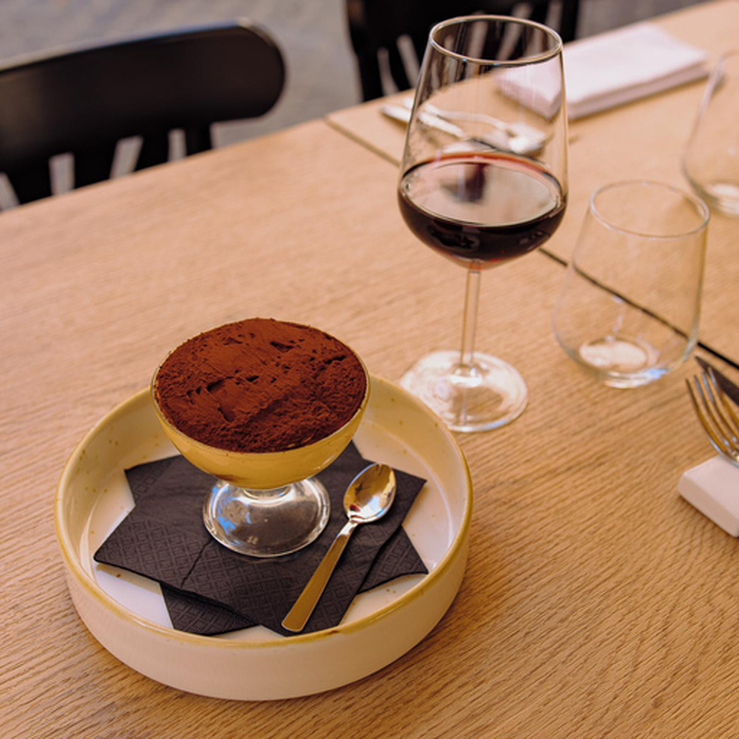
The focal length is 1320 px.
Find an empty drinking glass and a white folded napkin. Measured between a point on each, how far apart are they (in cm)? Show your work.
Empty drinking glass: at (634, 283), depth ≈ 68.5 cm
White folded napkin: at (611, 71), depth ≈ 101.3 cm
Gap in the image plane ≈ 18.9 cm
Depth gap = 101.3 − 68.5 = 32.8 cm
Straight-line distance = √(gap in the image plane² + depth gap²) = √(18.9² + 32.8²) = 37.9 cm
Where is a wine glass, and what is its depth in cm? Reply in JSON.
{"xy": [482, 186], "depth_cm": 63.6}
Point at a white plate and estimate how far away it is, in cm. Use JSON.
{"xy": [259, 645], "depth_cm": 51.5}
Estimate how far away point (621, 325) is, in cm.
71.8
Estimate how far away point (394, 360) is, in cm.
70.9
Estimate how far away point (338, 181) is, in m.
0.88
